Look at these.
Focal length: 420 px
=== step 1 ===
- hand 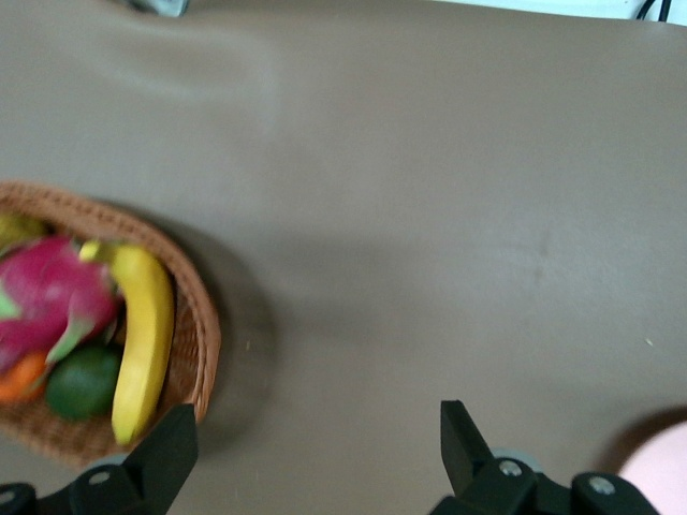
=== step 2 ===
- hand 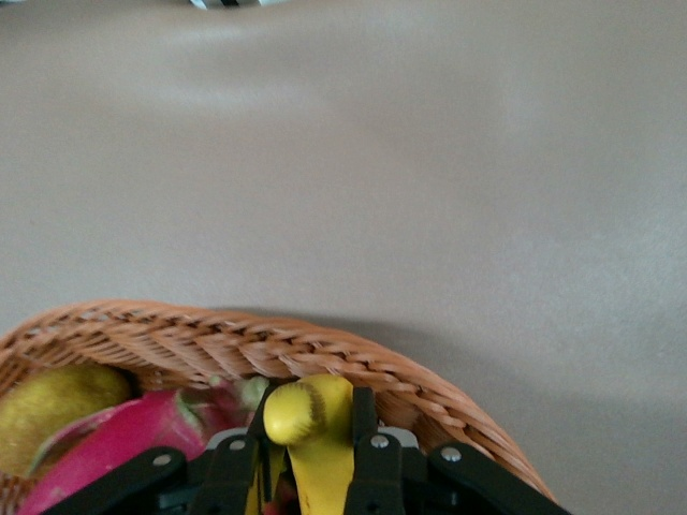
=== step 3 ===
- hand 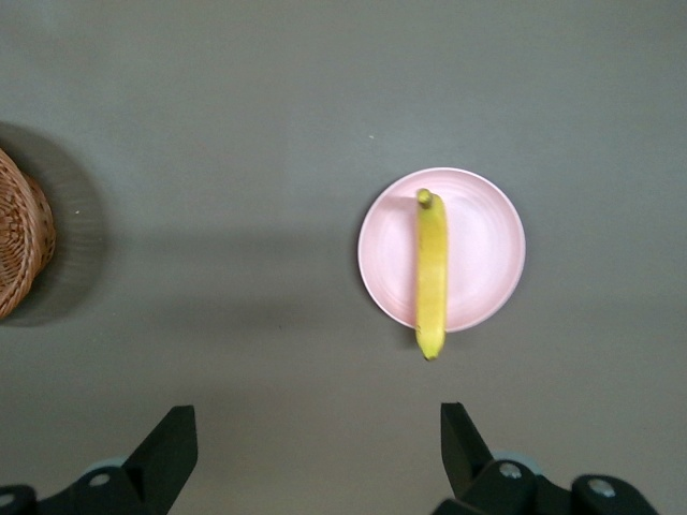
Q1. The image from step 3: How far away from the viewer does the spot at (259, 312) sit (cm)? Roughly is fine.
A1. ~53 cm

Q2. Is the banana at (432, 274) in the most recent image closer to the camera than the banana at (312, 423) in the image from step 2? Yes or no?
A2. no

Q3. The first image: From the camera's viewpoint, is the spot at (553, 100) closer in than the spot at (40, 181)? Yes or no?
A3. yes

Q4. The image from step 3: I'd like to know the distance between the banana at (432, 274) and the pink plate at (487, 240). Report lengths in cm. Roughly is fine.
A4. ~8 cm

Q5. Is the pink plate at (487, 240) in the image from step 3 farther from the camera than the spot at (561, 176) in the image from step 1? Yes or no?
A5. yes

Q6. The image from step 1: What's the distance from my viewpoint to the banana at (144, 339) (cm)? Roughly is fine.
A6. ~38 cm

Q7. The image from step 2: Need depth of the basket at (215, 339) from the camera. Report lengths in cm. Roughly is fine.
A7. ~19 cm

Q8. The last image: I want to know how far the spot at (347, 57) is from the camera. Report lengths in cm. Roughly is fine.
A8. ~48 cm

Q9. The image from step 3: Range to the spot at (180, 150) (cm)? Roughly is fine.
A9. ~50 cm

